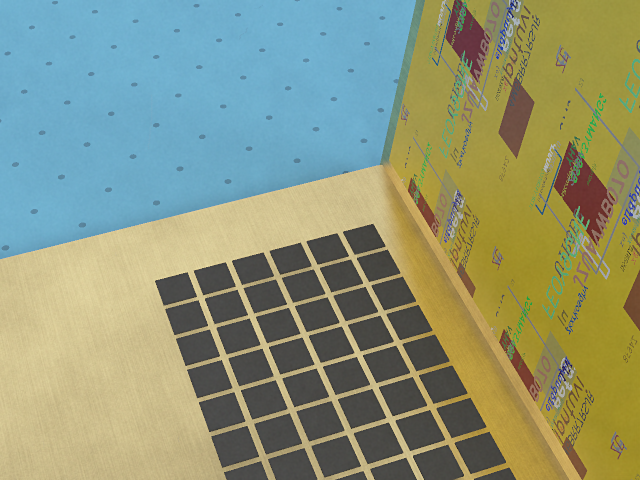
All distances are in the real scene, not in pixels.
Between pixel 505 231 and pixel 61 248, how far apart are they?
21.8 cm

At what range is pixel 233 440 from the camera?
510 millimetres

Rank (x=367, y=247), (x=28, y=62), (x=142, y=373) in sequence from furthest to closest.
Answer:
1. (x=28, y=62)
2. (x=367, y=247)
3. (x=142, y=373)

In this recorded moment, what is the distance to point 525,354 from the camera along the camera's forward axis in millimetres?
515

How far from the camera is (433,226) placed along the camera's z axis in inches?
22.96

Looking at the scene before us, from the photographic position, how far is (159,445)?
0.509m

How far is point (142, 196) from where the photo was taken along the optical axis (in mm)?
634

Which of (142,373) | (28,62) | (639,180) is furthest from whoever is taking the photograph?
(28,62)

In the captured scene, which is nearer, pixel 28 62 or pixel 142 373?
pixel 142 373

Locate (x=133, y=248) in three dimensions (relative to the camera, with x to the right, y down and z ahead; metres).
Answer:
(-0.091, 0.004, 0.591)

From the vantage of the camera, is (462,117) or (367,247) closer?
(462,117)

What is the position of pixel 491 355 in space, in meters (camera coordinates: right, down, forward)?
(0.077, 0.052, 0.542)

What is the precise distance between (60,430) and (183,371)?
0.059 metres

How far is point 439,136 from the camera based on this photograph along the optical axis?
564 millimetres

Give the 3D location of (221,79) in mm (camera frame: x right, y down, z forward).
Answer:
(-57, -93, 703)

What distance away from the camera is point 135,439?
1.679 feet

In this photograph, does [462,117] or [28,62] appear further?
[28,62]

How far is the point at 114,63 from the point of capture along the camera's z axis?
0.714m

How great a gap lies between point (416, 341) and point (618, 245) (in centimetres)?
13.3

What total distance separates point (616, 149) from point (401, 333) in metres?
0.155

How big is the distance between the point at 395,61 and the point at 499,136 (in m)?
0.214

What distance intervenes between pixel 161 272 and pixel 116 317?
34 mm

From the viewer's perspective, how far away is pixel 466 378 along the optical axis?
1.750ft
